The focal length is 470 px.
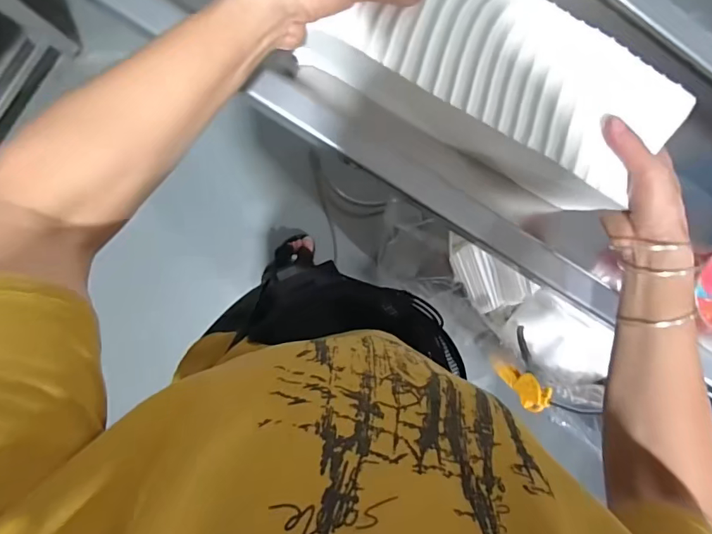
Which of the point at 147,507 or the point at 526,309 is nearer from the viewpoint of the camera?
the point at 147,507

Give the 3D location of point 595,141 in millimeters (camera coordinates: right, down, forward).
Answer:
(205, -107, 396)

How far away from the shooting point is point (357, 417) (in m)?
0.254

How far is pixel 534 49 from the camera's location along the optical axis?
38.4cm

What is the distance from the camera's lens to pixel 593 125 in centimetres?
39.6

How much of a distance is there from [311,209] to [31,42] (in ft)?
2.483

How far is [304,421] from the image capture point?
0.767ft

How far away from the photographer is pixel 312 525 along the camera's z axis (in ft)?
0.638

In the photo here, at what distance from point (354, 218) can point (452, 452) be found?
3.638 ft

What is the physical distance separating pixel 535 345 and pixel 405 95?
55.7 cm

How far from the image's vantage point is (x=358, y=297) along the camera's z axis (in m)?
0.491

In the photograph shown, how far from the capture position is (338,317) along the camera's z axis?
48.1cm

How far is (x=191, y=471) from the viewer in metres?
0.191

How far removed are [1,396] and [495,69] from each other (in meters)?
0.385

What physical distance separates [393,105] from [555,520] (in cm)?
40.7

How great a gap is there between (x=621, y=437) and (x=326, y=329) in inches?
11.02

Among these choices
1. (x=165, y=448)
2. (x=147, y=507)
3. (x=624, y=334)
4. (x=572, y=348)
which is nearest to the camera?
(x=147, y=507)

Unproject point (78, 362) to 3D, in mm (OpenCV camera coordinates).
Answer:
(-121, 42, 212)

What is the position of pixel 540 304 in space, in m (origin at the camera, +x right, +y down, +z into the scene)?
(0.339, 0.069, 0.852)

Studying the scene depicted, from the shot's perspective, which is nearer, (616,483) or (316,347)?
(316,347)

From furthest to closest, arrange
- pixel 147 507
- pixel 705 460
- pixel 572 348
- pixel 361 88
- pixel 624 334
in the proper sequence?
pixel 572 348, pixel 361 88, pixel 624 334, pixel 705 460, pixel 147 507

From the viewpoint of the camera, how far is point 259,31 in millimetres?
333

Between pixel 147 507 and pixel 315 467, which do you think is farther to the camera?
pixel 315 467
